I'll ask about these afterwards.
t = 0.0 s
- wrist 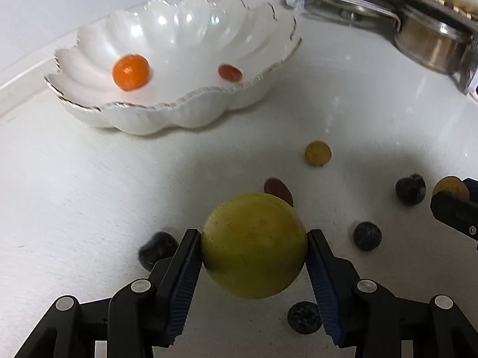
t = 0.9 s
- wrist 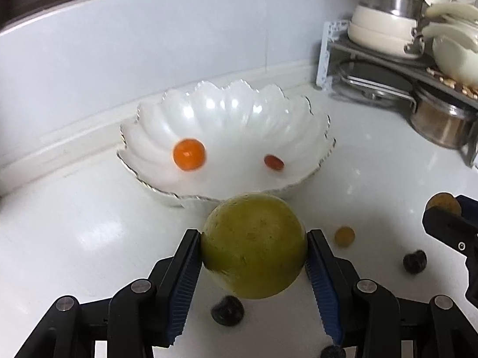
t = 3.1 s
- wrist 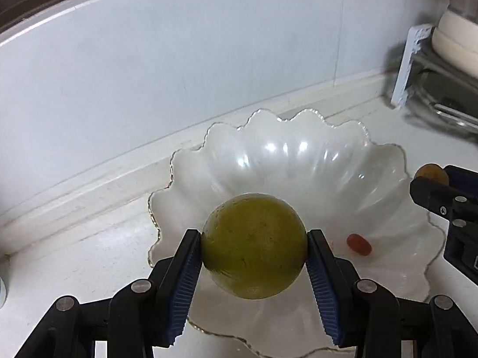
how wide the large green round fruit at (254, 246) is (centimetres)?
4.2 centimeters

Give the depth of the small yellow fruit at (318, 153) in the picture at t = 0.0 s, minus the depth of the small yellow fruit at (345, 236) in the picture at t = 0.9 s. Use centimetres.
-5.4 centimeters

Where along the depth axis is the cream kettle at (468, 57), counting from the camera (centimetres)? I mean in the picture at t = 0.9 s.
33.6 centimeters

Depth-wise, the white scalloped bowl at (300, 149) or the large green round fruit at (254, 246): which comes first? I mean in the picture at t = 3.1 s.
the large green round fruit

